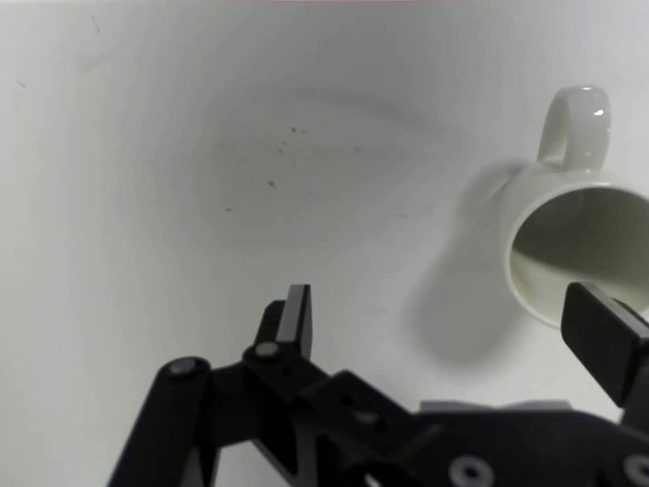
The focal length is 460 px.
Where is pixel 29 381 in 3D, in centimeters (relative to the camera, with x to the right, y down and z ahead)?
(-28.5, 13.4, 46.1)

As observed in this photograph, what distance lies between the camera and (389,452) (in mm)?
75

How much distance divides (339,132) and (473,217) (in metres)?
0.102

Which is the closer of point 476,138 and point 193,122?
point 476,138

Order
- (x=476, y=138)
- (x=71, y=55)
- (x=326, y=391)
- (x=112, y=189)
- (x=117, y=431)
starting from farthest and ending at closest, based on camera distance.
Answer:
(x=117, y=431), (x=112, y=189), (x=71, y=55), (x=476, y=138), (x=326, y=391)

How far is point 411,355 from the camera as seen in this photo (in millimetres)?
352

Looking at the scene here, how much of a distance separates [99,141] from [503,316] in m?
0.311

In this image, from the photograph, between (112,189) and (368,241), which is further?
(112,189)

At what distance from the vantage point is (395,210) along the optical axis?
306mm

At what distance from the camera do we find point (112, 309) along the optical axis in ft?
1.304

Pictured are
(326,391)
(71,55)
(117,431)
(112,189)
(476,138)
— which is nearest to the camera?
(326,391)

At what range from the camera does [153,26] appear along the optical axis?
290 millimetres

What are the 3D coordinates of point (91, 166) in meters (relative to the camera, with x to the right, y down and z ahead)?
(-0.168, -0.056, 0.342)

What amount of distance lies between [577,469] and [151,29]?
314 mm

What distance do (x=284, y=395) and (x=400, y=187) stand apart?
0.720 feet

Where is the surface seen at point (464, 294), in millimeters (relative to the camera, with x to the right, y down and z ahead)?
(99, 36, 321)

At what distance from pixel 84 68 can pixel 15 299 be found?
8.88 inches

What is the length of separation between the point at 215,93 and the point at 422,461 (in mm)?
276

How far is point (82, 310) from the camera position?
40.6cm

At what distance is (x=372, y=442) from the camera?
7.9cm

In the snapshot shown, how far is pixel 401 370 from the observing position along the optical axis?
0.360m

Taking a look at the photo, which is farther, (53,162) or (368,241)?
(53,162)

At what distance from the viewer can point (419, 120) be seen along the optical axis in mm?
279
